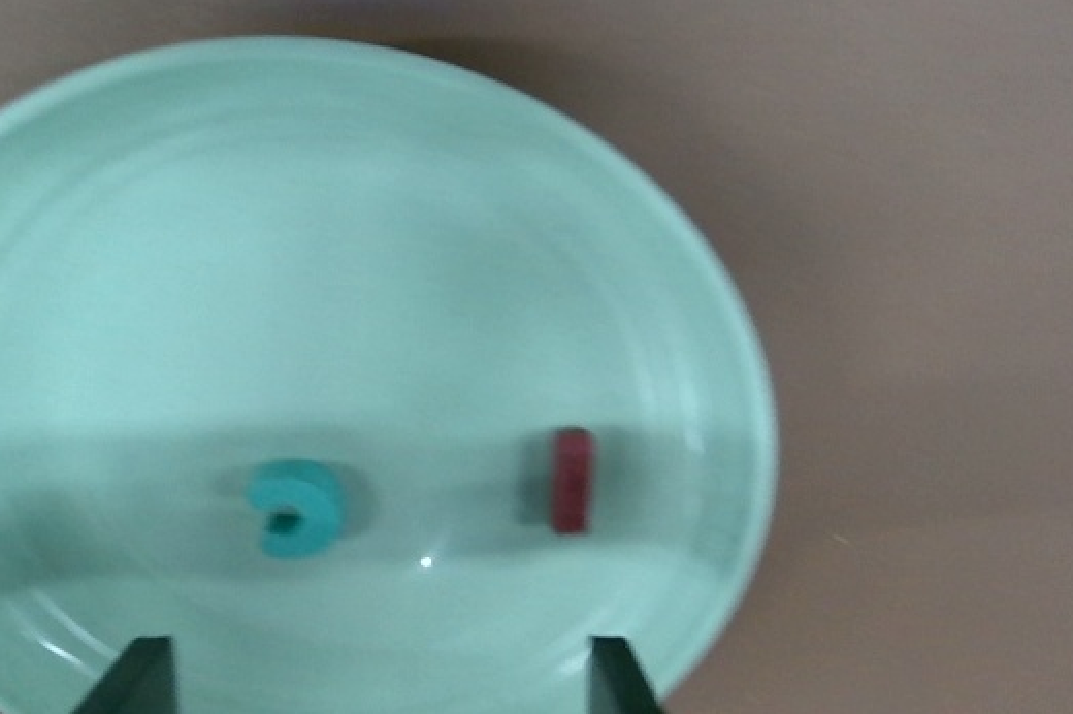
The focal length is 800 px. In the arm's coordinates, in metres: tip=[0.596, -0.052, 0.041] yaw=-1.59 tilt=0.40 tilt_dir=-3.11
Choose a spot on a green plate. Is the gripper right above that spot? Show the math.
Green plate: pixel (213, 258)
Where the gripper would land: (387, 539)
Gap right in the image ~ -0.032 m
Gap up in the image ~ 0.074 m
Image right, in the arm's axes = (cos(yaw), sin(yaw)) = (cos(-1.59), sin(-1.59)) = (-0.019, -1.000)
Image up, in the arm's axes = (-sin(yaw), cos(yaw)) = (1.000, -0.019)
Move = gap right * image right + gap up * image up = -0.032 * (-0.019, -1.000) + 0.074 * (1.000, -0.019) = (0.075, 0.031) m
New position = tip + move = (0.596, -0.052) + (0.075, 0.031) = (0.671, -0.021) m
Distance to move = sqrt(0.075**2 + 0.031**2) = 0.081 m
Lined up (within 0.02 m)? 0.081 >= 0.02, so no
